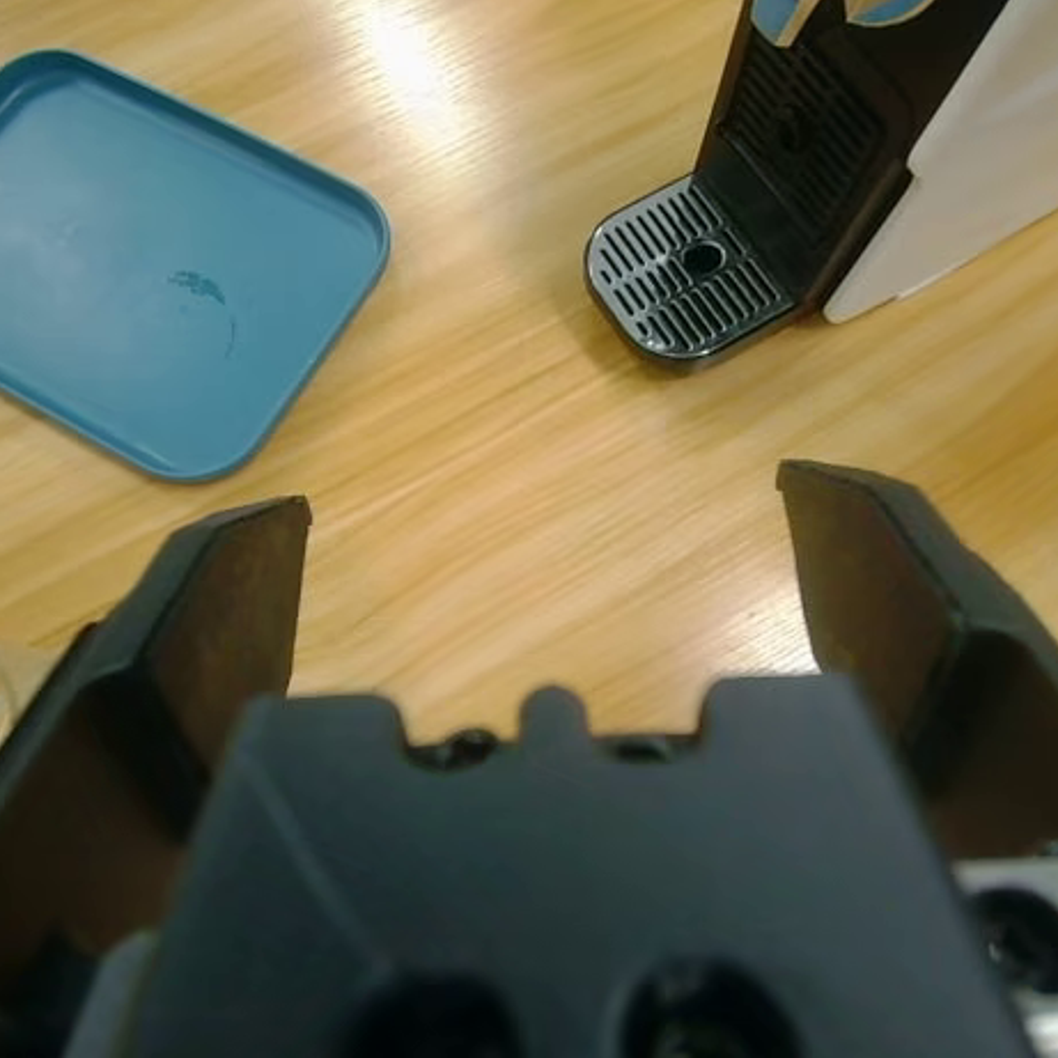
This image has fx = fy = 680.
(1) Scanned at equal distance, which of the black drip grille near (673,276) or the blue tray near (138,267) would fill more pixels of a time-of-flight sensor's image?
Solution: the blue tray
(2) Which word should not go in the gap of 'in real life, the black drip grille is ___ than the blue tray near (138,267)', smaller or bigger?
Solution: bigger
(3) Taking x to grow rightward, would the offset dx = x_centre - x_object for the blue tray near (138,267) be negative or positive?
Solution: positive
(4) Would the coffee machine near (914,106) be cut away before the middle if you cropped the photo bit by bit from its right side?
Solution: yes
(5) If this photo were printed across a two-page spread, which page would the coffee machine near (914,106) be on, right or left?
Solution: right
